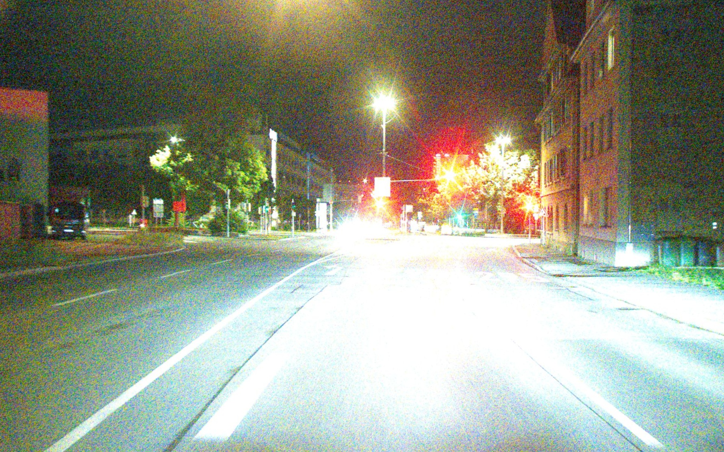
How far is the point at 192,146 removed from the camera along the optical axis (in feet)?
213

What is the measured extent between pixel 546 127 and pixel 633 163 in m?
25.6

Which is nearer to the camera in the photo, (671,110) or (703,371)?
(703,371)

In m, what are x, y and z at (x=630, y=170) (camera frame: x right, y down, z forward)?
(10.33, -2.03, 25.00)

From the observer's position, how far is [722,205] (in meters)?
25.0

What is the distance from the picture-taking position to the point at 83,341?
8312mm

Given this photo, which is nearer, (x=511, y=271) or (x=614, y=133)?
(x=511, y=271)

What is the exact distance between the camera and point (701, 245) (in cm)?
2246

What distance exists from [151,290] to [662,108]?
20390 mm

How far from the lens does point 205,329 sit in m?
9.50

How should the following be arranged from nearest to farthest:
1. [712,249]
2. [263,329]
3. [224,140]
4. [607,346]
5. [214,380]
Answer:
1. [214,380]
2. [607,346]
3. [263,329]
4. [712,249]
5. [224,140]

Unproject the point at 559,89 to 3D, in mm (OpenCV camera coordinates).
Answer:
(12193, -8043, 40317)

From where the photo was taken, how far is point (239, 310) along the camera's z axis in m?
11.8

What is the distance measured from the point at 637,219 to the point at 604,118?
550cm

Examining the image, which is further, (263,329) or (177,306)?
(177,306)

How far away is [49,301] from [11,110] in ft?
162

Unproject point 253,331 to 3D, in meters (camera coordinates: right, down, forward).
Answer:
(-1.55, 1.44, 9.39)

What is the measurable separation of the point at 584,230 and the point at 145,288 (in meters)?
24.8

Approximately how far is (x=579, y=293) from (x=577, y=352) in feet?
26.4

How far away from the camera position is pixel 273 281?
17606 mm

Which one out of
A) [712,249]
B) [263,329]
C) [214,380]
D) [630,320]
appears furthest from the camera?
[712,249]

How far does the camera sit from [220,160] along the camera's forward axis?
215ft

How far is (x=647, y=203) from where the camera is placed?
25411 mm
